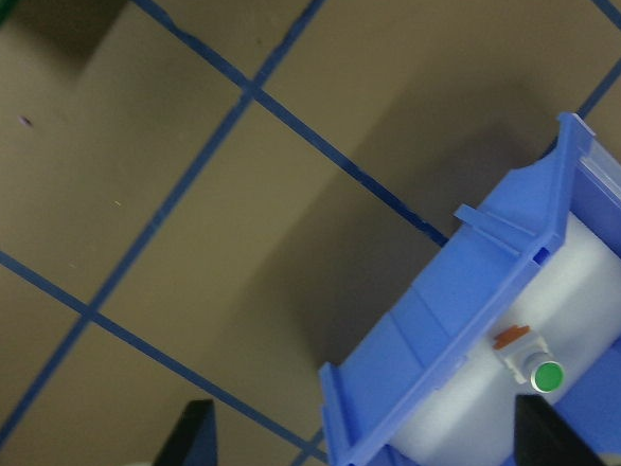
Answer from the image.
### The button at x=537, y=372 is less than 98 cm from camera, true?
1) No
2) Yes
2

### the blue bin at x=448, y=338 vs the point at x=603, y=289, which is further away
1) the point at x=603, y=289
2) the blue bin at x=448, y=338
1

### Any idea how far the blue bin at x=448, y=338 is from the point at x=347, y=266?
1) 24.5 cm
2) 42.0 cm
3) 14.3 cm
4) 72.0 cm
3

